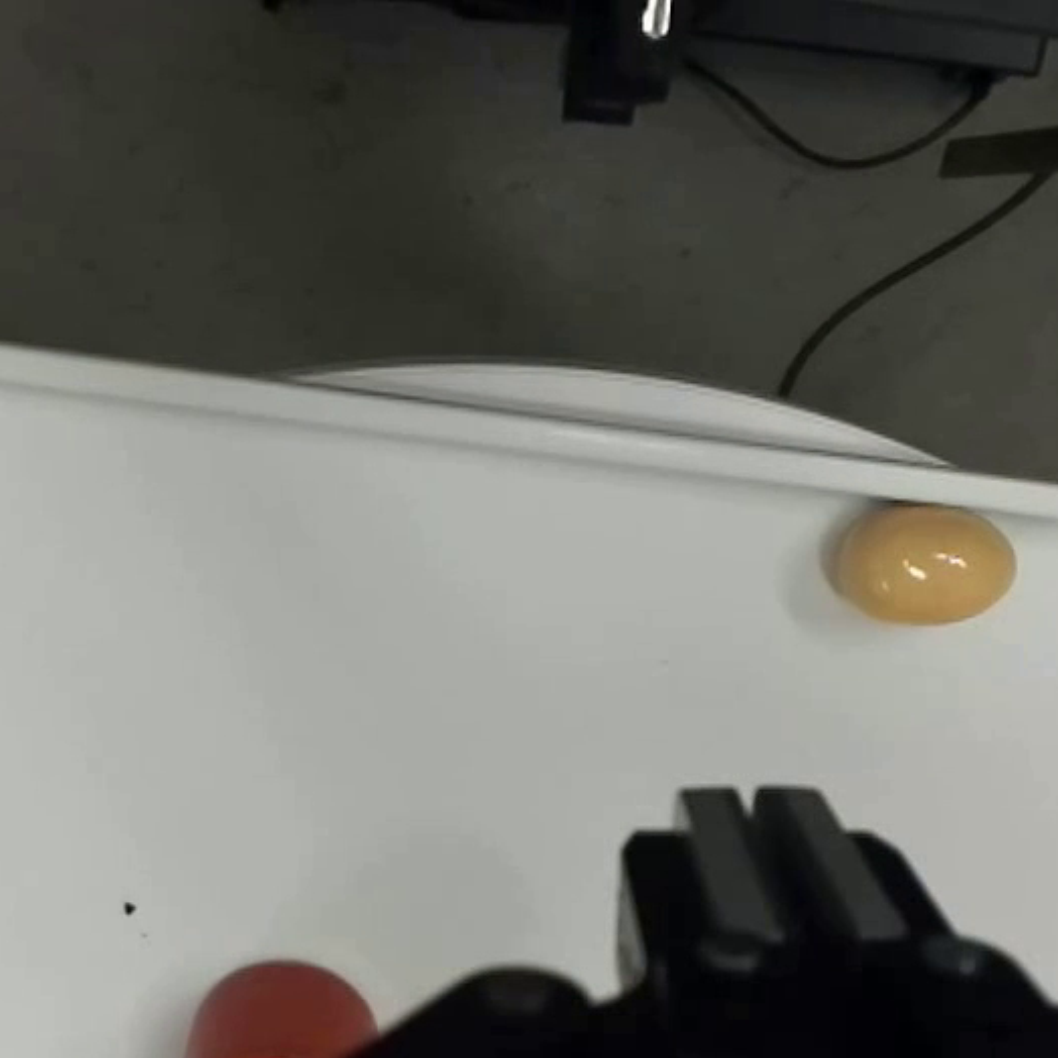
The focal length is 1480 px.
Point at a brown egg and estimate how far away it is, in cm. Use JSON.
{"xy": [927, 556], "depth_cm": 54.5}
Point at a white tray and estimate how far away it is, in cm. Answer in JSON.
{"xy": [273, 657], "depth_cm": 59.5}
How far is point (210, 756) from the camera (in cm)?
61.1
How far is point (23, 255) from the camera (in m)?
1.334
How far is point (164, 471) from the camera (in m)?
0.565
